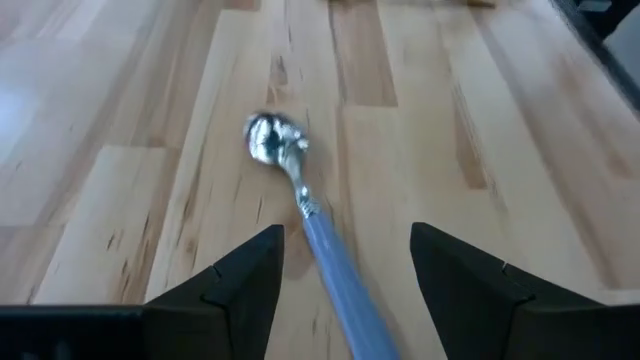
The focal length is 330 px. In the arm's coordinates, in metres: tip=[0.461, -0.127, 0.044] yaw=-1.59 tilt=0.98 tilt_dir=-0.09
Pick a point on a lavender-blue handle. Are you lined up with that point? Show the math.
Lavender-blue handle: at (370, 340)
Going straight down, the gripper lands at: (335, 283)
Offset right in the picture ≈ 0.014 m
Offset up in the picture ≈ -0.023 m
Picture right, in the arm's axes = (cos(yaw), sin(yaw)) = (cos(-1.59), sin(-1.59)) = (-0.019, -1.000)
Picture up, in the arm's axes = (-sin(yaw), cos(yaw)) = (1.000, -0.019)
Move = offset right × picture right + offset up × picture up = 0.014 × (-0.019, -1.000) + (-0.023) × (1.000, -0.019) = (-0.023, -0.014) m
Goal = tip + move = (0.461, -0.127) + (-0.023, -0.014) = (0.438, -0.141) m
Length of the move = √((-0.023)² + (-0.014)²) = 0.027 m
Lined up (within 0.02 m)? 0.027 ≥ 0.02, so no
